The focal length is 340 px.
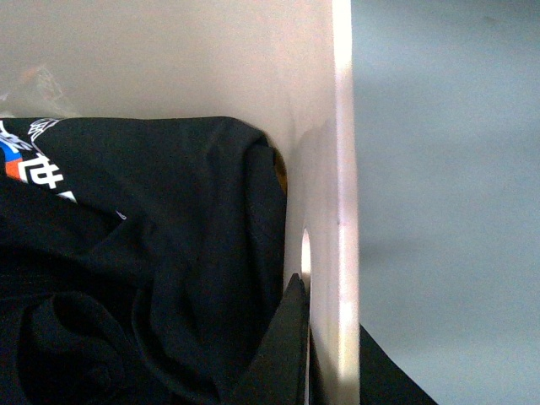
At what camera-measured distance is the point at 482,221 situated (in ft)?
1.144

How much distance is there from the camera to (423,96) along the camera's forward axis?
1.234 feet

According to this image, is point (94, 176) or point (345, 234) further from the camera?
point (94, 176)

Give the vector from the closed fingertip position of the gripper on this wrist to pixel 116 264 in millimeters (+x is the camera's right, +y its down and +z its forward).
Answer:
(-100, 12, 100)

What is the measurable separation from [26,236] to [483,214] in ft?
1.328

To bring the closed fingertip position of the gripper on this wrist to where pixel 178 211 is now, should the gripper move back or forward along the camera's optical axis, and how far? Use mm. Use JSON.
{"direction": "forward", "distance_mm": 90}

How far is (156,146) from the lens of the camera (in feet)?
0.668

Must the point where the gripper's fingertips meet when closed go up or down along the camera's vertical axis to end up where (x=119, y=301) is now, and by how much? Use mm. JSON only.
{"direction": "down", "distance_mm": 36}

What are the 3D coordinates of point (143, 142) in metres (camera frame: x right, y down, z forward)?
(-0.078, -0.040, 0.205)

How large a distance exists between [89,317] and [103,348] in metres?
0.021

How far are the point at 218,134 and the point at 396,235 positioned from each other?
231mm

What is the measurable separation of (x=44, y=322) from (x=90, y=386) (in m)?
0.046

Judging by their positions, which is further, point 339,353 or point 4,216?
point 4,216

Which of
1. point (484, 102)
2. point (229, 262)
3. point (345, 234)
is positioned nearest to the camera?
point (345, 234)

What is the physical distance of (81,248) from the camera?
8.49 inches

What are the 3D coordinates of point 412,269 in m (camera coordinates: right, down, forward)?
(0.143, 0.064, 0.338)

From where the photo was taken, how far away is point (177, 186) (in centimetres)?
19.5

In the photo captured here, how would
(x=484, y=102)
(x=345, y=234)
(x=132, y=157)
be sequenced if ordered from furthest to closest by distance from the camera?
(x=484, y=102), (x=132, y=157), (x=345, y=234)

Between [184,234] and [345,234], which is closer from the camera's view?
[345,234]

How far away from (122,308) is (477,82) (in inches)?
16.64

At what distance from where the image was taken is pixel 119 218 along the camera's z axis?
0.713 ft

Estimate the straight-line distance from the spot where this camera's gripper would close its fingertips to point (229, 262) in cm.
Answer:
7.0

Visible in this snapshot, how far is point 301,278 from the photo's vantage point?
95mm

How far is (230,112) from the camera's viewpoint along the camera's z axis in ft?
0.637

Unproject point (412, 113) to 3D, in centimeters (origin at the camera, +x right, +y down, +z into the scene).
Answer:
(15.8, -10.4, 37.2)

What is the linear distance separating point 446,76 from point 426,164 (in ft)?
0.361

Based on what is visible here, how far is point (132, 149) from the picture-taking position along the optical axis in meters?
0.204
